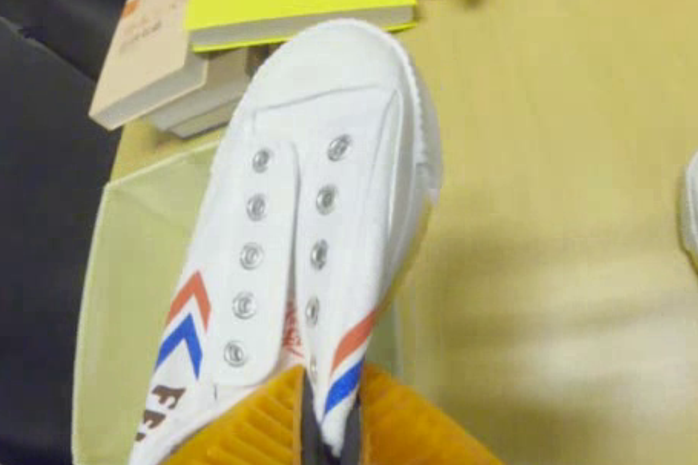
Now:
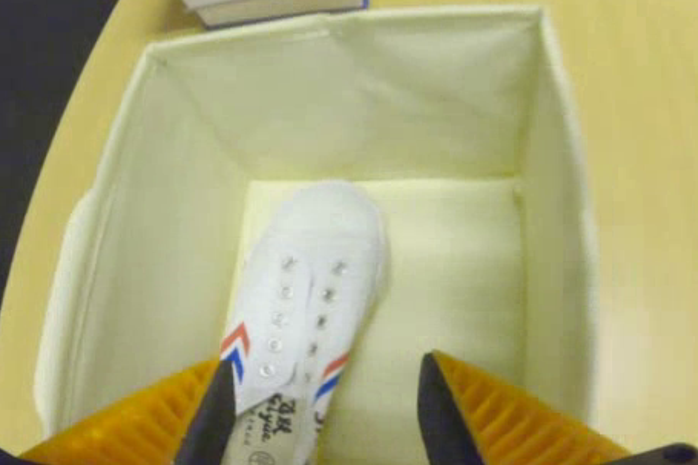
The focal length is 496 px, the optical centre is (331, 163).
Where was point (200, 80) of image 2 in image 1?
[144, 192]
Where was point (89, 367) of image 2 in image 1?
[103, 355]
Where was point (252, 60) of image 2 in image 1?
[162, 178]
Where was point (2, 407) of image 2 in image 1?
[83, 421]
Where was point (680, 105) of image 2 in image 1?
[527, 121]
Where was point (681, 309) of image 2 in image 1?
[519, 295]
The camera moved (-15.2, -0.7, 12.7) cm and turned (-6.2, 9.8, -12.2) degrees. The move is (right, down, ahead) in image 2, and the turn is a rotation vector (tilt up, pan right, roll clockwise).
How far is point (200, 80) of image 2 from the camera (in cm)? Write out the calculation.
Match in image 1: (144, 192)
Lens distortion: too large to triangulate
Estimated depth: about 22.6 cm
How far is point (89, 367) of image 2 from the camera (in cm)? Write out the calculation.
Match in image 1: (103, 355)
Lens distortion: too large to triangulate
Estimated depth: about 16.4 cm
